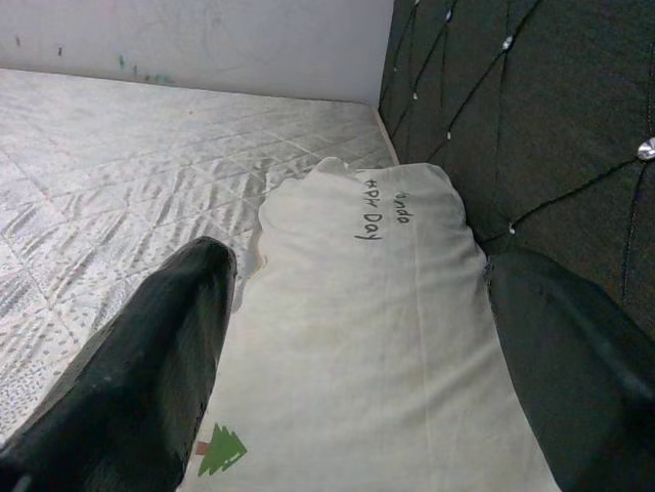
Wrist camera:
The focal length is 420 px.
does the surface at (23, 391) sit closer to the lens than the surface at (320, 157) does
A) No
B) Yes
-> B
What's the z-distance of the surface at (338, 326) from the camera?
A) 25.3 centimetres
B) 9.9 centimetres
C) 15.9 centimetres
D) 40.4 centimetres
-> D
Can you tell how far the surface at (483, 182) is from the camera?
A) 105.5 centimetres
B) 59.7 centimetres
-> B
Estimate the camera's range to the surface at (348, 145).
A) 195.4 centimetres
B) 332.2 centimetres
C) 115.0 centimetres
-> C
